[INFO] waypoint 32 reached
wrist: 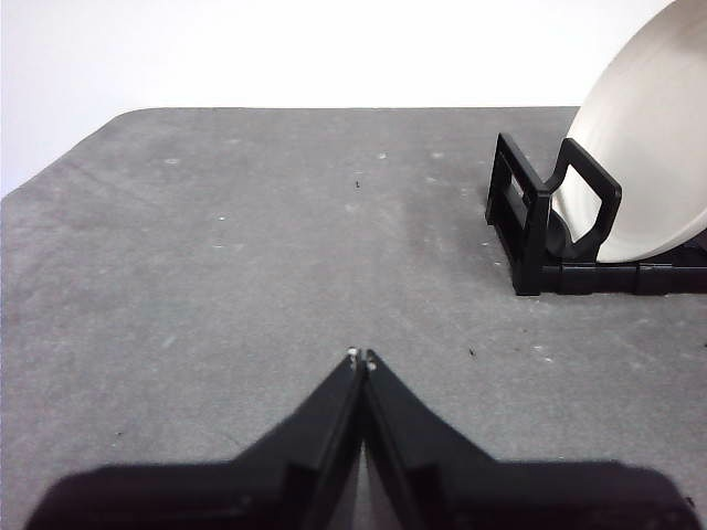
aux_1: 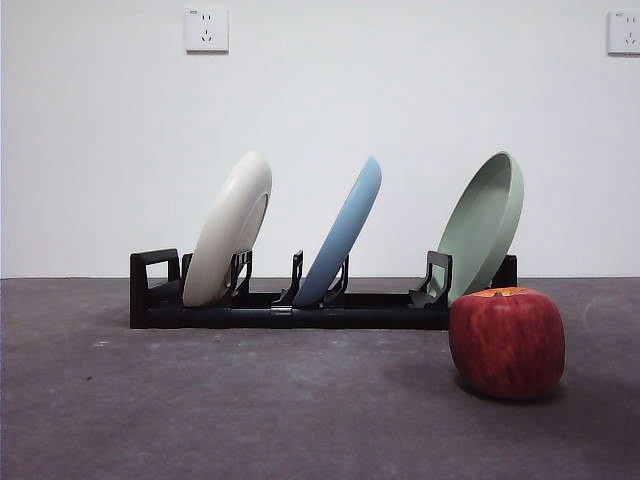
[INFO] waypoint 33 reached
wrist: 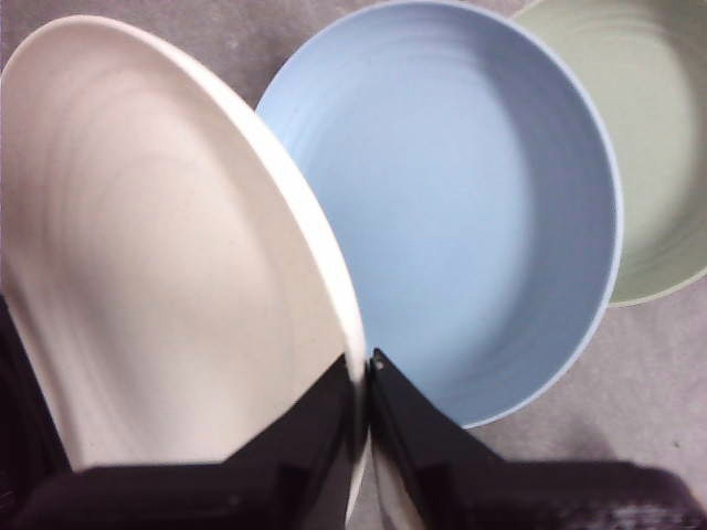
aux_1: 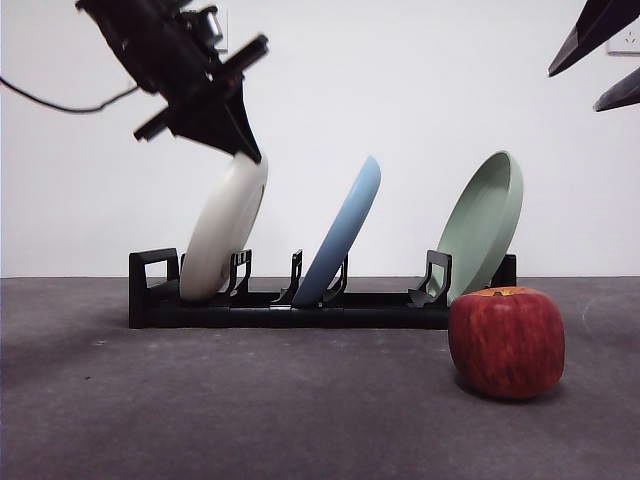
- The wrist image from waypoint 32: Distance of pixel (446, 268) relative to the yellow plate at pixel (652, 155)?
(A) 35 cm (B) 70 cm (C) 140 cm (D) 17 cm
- (D)
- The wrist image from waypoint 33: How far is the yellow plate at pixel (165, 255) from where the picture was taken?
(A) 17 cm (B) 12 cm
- (A)
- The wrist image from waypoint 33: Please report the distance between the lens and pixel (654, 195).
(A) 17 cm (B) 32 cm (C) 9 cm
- (B)
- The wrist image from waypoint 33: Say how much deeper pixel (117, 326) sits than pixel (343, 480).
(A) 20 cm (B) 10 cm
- (B)
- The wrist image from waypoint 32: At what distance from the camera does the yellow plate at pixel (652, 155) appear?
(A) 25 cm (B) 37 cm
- (B)
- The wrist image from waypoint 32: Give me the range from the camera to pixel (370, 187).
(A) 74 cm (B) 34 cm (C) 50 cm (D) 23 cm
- (C)
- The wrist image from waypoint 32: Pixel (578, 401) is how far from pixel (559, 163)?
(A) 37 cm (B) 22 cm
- (B)
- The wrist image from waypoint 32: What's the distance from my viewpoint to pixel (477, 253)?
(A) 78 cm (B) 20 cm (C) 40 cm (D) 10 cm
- (C)
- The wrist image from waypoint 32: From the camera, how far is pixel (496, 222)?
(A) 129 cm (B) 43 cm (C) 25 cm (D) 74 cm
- (B)
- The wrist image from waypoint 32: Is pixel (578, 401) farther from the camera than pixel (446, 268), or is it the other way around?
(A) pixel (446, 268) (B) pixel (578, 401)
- (A)
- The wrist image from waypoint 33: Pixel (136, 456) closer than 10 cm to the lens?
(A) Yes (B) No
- (B)
